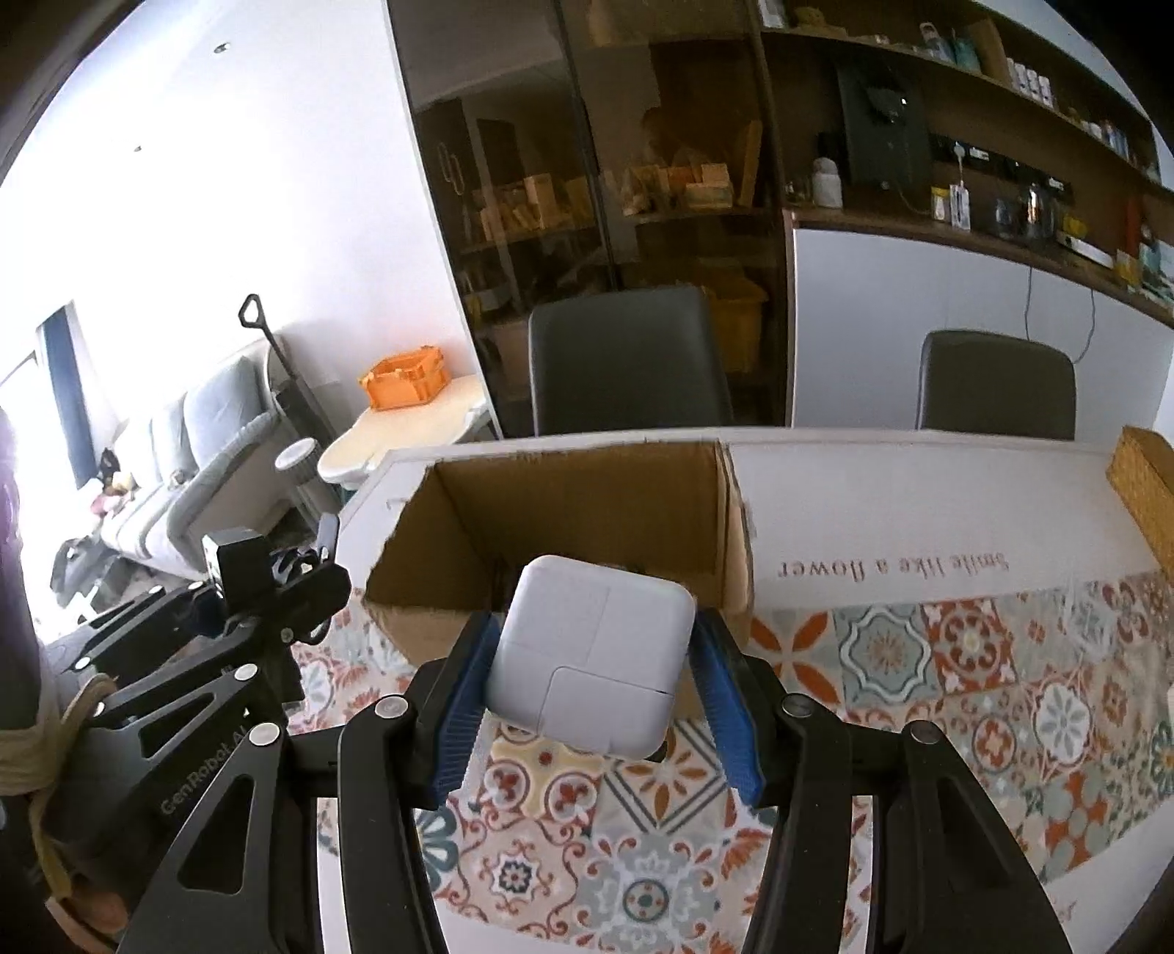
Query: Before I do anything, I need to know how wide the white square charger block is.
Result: roughly 4.1 cm
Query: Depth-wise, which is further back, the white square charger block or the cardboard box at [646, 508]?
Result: the cardboard box
